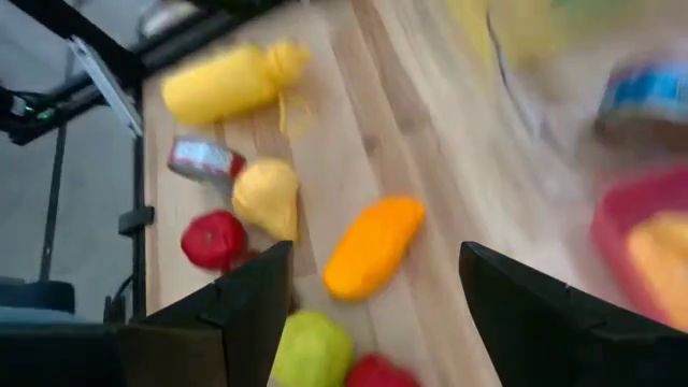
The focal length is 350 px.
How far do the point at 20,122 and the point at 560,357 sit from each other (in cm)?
82.0

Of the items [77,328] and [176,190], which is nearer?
[77,328]

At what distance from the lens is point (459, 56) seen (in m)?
0.395

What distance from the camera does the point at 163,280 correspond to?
432 mm

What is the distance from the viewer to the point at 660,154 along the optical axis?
0.980 feet

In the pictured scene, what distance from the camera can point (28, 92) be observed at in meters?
0.623

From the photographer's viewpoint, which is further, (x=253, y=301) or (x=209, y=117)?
(x=209, y=117)

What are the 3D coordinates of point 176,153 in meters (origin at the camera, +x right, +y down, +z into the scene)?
(-0.182, -0.045, 0.378)

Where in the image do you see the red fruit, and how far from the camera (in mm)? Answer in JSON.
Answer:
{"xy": [215, 239], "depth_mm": 362}

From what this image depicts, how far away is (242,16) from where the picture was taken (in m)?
0.528

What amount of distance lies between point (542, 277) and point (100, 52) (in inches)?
25.25

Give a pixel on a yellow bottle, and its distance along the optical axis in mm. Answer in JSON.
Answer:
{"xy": [225, 83], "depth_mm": 430}

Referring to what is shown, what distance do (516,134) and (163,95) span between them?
0.416 m

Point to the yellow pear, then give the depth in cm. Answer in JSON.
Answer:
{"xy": [264, 198], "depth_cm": 35.1}

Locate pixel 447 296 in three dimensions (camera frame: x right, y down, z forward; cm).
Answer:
(9.5, 9.3, 31.9)

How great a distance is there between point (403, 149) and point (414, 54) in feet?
0.415

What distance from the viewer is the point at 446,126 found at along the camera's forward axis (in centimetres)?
37.4

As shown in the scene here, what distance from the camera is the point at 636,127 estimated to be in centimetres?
26.7

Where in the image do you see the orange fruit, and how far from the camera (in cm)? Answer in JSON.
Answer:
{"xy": [374, 246], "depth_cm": 30.8}

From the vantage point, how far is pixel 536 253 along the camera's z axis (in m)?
0.306

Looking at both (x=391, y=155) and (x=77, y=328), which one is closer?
(x=77, y=328)
